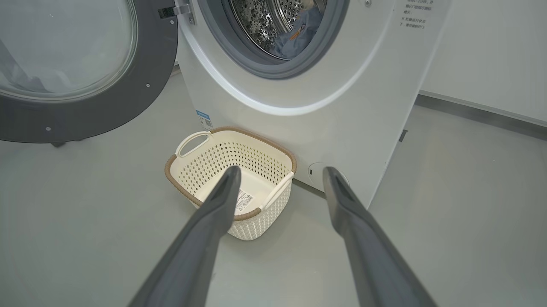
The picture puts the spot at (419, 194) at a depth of 0.53m.
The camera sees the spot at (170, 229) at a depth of 0.50m.
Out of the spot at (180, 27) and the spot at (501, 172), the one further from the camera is the spot at (501, 172).
